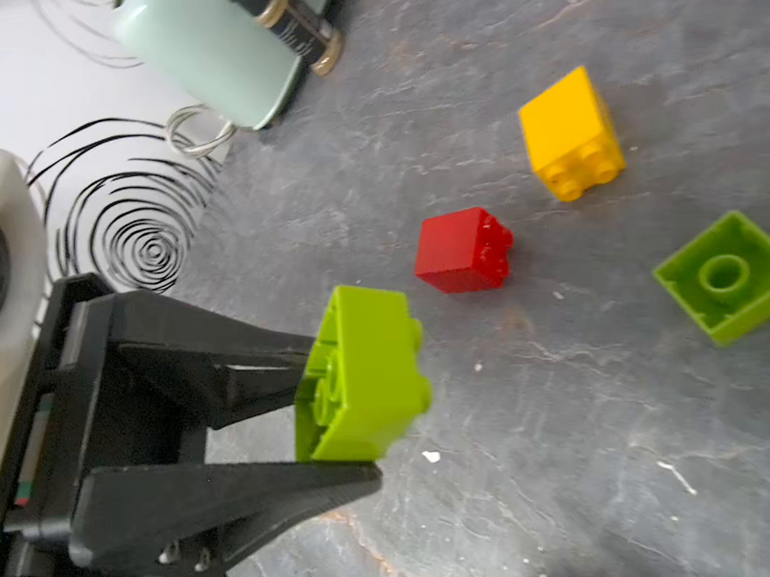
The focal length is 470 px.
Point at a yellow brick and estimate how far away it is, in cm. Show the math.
Pixel: (575, 153)
Endpoints: (545, 91), (595, 185)
Size in pixels = √((595 - 545)² + (185 - 91)²) = 106 px
True size ≈ 4.9 cm
Depth = focal length × true size / size in pixels = 470 × 4.9 / 106 = 21.7 cm
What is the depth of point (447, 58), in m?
0.334
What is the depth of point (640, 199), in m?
0.216
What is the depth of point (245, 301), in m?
0.469
